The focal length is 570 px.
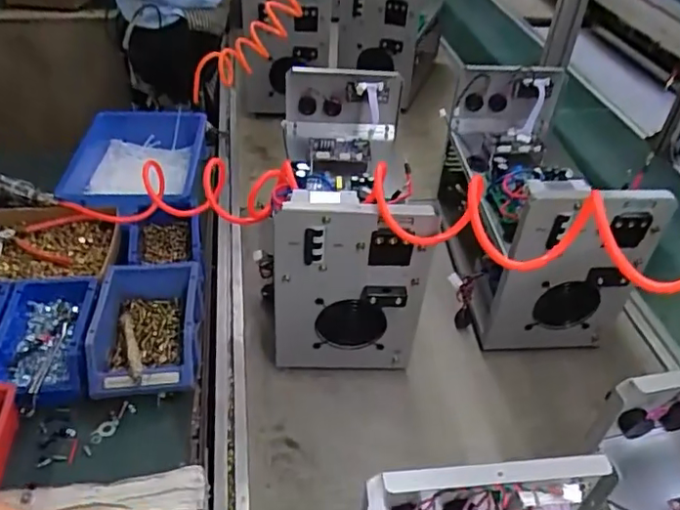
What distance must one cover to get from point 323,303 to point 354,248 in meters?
0.096

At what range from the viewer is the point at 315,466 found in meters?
0.674

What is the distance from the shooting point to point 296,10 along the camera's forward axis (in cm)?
103.9

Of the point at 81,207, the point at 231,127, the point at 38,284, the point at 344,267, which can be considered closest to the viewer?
the point at 344,267

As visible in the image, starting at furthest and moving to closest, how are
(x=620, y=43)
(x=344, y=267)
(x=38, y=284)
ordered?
(x=620, y=43)
(x=38, y=284)
(x=344, y=267)

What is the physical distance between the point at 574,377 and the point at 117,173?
0.853m

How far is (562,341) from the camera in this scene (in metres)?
0.806

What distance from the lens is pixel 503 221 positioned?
756 millimetres

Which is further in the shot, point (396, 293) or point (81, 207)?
point (81, 207)

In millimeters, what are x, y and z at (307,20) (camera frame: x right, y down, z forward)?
(-63, -452, 1096)

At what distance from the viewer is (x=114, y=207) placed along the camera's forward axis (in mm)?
881

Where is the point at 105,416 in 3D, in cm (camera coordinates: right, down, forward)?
(-28.2, 19.4, 68.8)

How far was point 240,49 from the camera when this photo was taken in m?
1.080

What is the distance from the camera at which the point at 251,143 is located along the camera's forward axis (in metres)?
1.235

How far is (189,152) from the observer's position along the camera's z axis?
1.099 metres

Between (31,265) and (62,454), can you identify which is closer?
(62,454)

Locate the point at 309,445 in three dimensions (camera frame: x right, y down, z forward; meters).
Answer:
(-0.038, 0.237, 0.712)

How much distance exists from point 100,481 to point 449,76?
1224 mm

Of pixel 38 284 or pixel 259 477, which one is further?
pixel 38 284

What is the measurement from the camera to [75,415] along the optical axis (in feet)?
2.251

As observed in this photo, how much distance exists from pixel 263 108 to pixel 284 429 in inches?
33.71

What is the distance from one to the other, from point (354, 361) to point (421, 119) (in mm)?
782
